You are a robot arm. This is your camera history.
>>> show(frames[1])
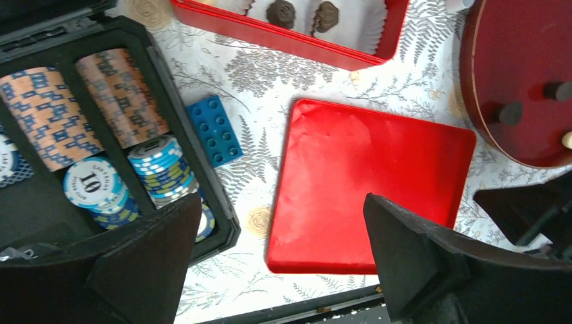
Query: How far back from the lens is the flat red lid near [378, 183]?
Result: 35.6 cm.
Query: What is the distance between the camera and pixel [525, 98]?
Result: 38.2 cm.
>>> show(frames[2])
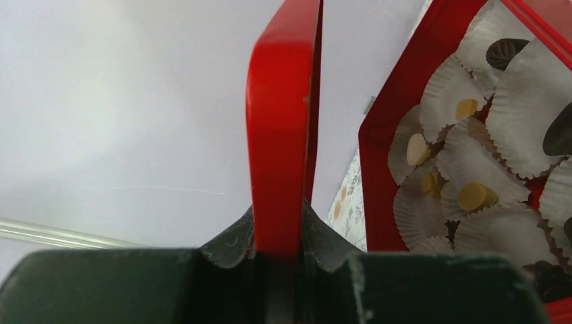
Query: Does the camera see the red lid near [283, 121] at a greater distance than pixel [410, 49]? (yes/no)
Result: No.
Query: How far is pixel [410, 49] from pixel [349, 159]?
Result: 30.4 cm.
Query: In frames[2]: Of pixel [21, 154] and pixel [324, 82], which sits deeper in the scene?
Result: Pixel [21, 154].
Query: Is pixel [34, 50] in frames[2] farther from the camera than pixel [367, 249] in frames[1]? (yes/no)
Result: Yes.
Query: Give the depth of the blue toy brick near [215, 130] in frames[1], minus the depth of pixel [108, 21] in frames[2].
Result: -15.5 cm.
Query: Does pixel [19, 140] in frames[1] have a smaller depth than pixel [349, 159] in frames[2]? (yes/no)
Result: Yes.
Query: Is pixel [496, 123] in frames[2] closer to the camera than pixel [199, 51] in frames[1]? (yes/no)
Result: Yes.
